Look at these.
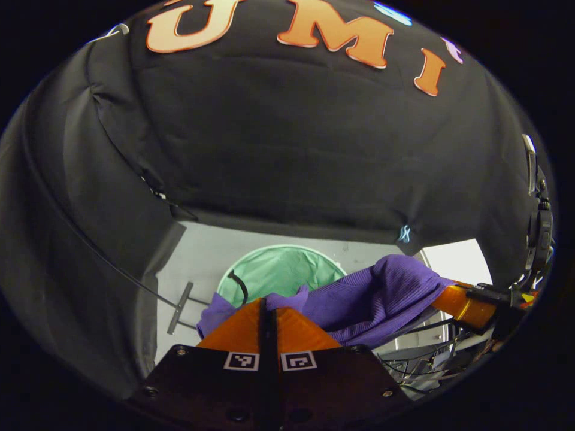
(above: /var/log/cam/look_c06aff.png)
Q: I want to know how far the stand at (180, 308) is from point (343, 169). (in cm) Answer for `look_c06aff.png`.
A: They're about 100.5 centimetres apart.
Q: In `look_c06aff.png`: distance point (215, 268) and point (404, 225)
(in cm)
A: 103.5 centimetres
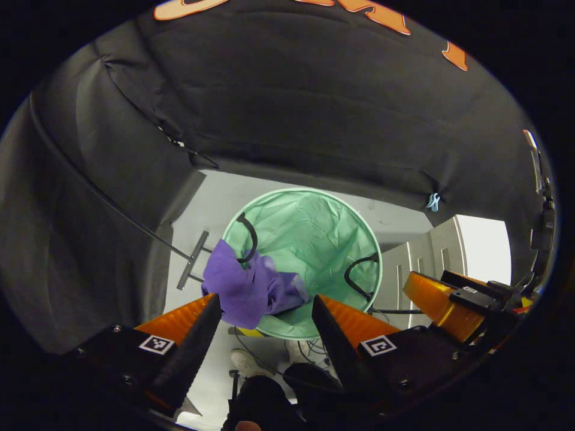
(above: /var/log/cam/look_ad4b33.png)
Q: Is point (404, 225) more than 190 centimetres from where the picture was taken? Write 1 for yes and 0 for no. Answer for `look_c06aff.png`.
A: 0
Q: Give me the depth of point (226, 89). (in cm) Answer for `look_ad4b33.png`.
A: It's roughly 46.2 centimetres from the lens.
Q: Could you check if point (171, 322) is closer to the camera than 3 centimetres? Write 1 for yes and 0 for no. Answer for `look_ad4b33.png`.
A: 0
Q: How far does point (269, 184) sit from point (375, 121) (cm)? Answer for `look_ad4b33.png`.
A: The distance is about 58.3 centimetres.
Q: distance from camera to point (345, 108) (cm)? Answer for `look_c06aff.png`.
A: 53.1 centimetres or so.
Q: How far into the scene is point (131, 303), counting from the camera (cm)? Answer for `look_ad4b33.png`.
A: Somewhere near 55.0 centimetres.
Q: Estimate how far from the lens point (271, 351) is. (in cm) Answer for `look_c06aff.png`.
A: Looks like 7.6 centimetres.
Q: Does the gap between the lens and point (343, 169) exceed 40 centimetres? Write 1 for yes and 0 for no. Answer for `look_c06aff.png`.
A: 1
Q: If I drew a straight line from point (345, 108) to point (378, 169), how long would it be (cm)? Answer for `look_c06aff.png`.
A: Around 33.9 centimetres.
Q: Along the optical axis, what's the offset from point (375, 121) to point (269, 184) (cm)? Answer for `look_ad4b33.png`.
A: Something like 36.6 centimetres.
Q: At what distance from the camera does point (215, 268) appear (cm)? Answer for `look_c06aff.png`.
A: Around 83.6 centimetres.
